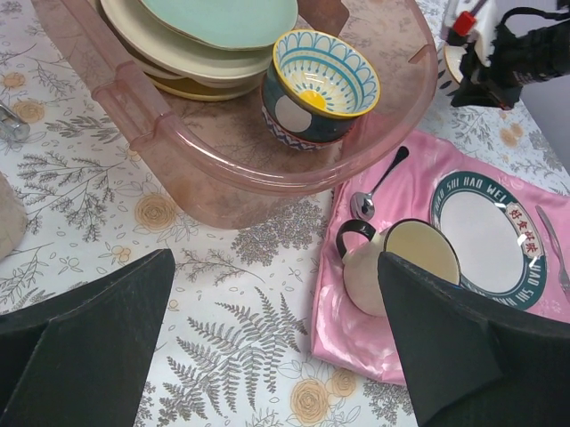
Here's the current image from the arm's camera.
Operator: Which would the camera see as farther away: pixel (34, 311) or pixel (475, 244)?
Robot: pixel (475, 244)
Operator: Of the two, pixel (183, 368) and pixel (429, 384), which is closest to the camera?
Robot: pixel (429, 384)
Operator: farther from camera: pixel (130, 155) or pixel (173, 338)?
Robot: pixel (130, 155)
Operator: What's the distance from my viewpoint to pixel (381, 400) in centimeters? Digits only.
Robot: 35.5
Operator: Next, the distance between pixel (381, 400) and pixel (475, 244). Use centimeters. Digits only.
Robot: 25.3
